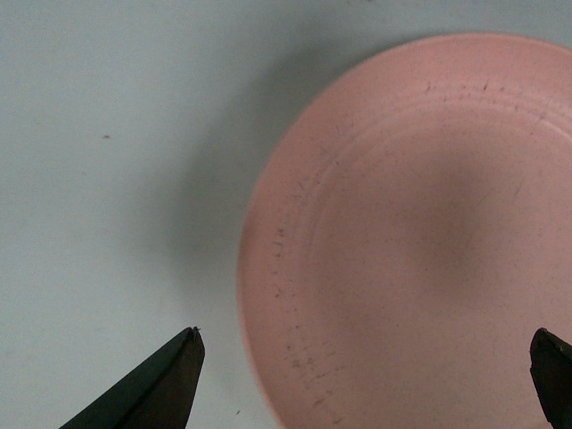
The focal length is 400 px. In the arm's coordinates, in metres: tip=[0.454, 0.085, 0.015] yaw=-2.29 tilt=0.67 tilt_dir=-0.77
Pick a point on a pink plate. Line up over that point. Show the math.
Pink plate: pixel (445, 210)
Going straight down, the gripper lands at: (329, 319)
Error right in the picture ≈ 0.057 m
Error up in the picture ≈ 0.054 m
Picture right, in the arm's axes = (cos(yaw), sin(yaw)) = (cos(-2.29), sin(-2.29)) = (-0.659, -0.752)
Picture up, in the arm's axes = (-sin(yaw), cos(yaw)) = (0.752, -0.659)
Move = error right × picture right + error up × picture up = 0.057 × (-0.659, -0.752) + 0.054 × (0.752, -0.659) = (0.003, -0.078) m
Goal = tip + move = (0.454, 0.085) + (0.003, -0.078) = (0.457, 0.007) m
Length of the move = √(0.003² + (-0.078)²) = 0.078 m
Lined up to begin with (within 0.02 m)? 0.078 ≥ 0.02, so no
